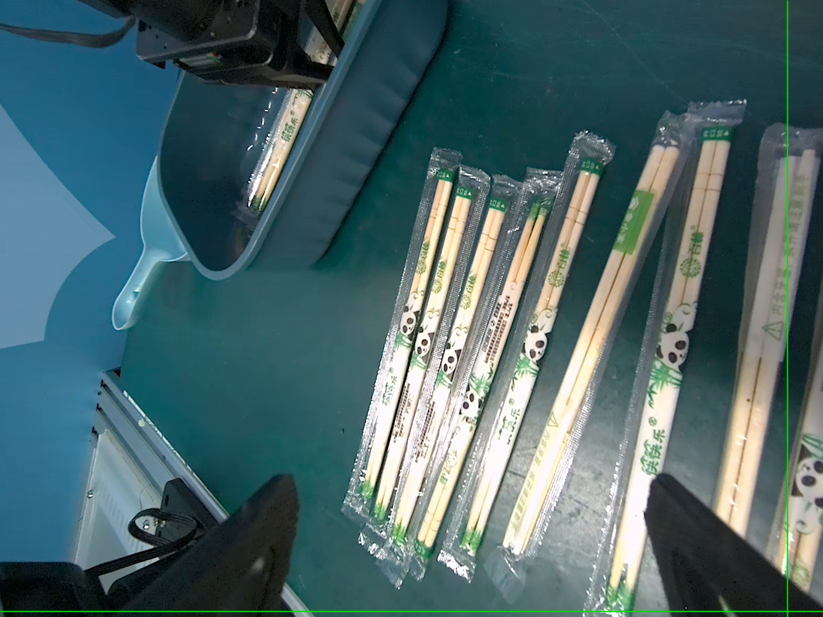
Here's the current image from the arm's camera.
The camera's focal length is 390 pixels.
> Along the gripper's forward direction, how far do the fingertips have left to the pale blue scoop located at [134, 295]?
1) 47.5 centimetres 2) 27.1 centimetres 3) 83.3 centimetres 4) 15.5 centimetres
2
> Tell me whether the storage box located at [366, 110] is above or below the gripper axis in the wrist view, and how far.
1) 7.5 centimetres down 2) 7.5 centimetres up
2
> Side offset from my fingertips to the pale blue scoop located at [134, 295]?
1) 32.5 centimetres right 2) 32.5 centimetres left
2
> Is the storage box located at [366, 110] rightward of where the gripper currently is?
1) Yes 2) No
2
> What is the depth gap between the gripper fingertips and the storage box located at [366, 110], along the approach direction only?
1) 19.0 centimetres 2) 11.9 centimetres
1
